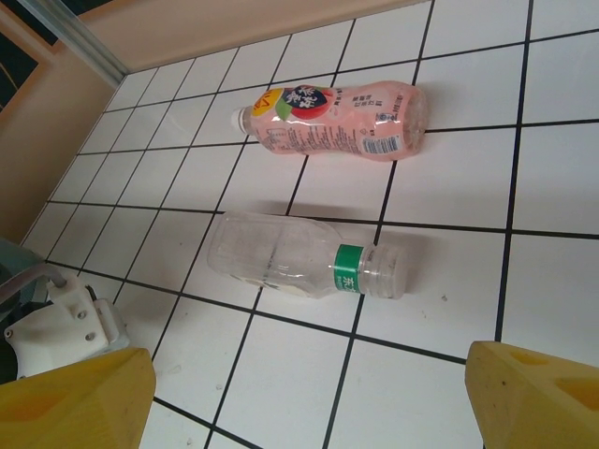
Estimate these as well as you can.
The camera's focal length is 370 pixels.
- Tell me the distance from the viewpoint to the spot at [211, 152]. Use cm. Answer in a sentence.
- In camera coordinates, the spot at [211, 152] has a depth of 48.8 cm.
- Assess if the spot at [447, 67] is at a larger distance from the camera than the spot at [442, 422].
- Yes
- Say the depth of the pink bottle near [332, 117]. Use cm. Answer in a sentence.
- From the lens, the pink bottle near [332, 117] is about 33.6 cm away.
